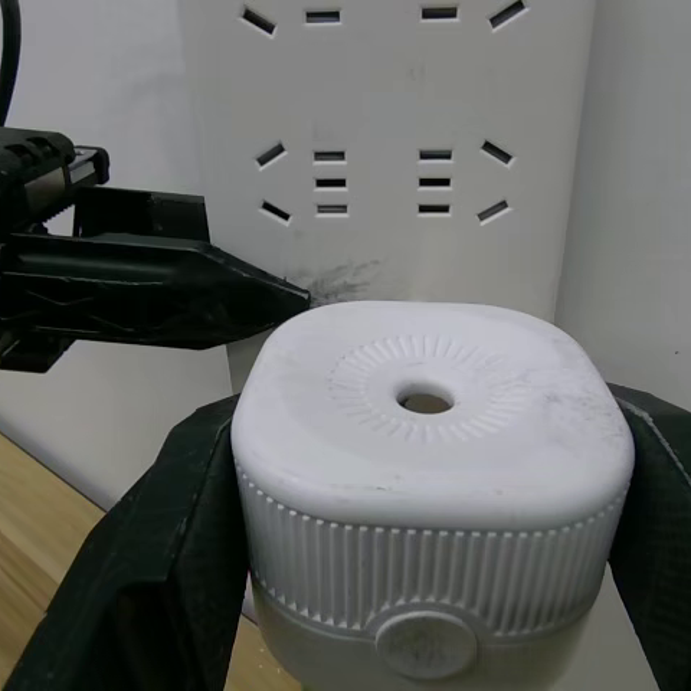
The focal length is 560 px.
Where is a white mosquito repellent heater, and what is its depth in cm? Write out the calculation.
Pixel: (428, 434)
Opposite edges: (241, 495), (625, 495)
Size in the image = 625 − 241 = 384 px
True size ≈ 4.9 cm
Distance from the camera = focal length × true size / size in the image = 560 × 4.9 / 384 = 7.1 cm
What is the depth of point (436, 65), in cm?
10.6
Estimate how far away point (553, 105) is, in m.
0.108
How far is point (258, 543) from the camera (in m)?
0.074
